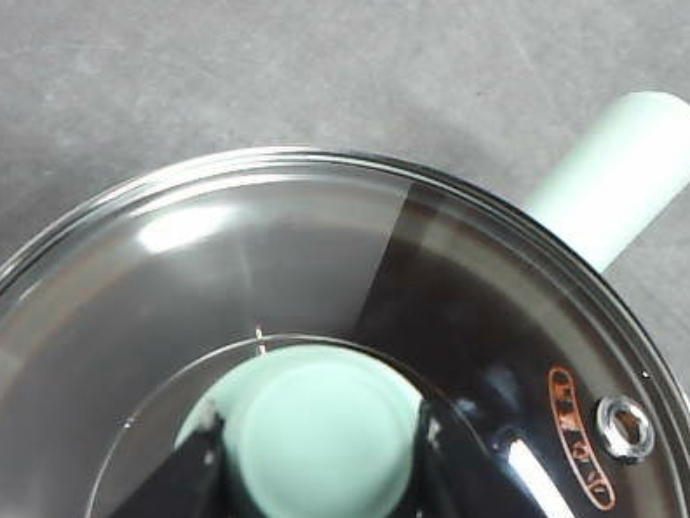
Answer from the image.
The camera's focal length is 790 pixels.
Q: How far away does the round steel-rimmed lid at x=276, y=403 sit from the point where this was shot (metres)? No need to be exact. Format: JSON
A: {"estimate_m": 0.11}
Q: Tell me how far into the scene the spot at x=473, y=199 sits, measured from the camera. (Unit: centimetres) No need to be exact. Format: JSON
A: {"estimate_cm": 18}
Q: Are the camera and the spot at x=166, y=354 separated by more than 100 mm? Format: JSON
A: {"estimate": true}
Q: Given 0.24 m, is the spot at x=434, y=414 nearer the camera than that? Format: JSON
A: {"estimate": true}
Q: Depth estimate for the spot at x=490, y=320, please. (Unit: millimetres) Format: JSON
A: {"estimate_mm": 181}
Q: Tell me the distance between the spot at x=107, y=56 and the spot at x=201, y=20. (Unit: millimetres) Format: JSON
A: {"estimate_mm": 49}
